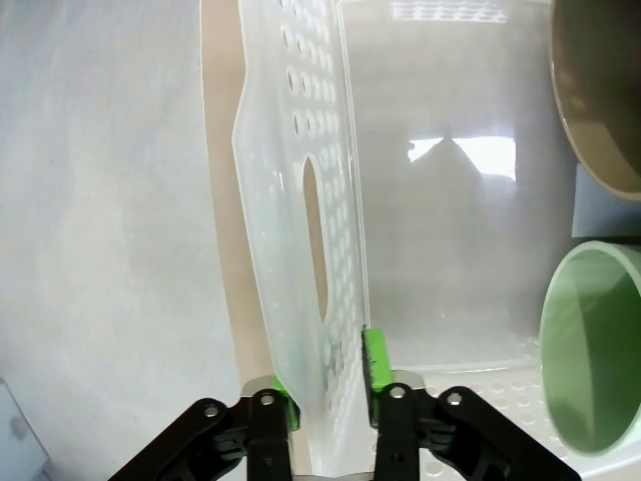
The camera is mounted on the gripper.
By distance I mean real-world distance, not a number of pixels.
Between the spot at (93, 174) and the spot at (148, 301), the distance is 26.8 centimeters.
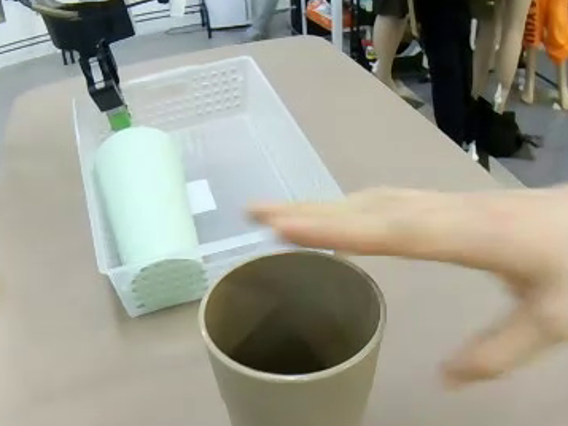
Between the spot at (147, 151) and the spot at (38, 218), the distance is 20.4 centimeters.
